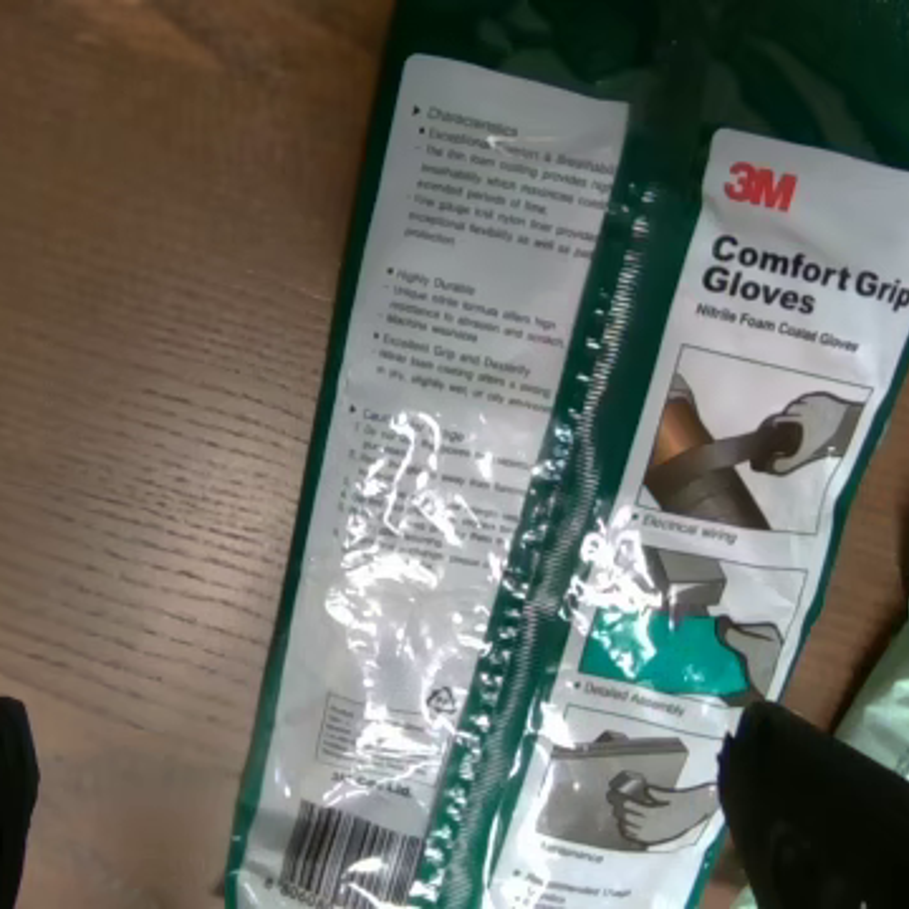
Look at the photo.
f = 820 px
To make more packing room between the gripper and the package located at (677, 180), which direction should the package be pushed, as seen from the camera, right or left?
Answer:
Right.
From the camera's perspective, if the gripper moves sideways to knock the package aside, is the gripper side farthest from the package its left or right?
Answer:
Left.
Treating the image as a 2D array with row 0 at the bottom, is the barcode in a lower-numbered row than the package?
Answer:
Yes.
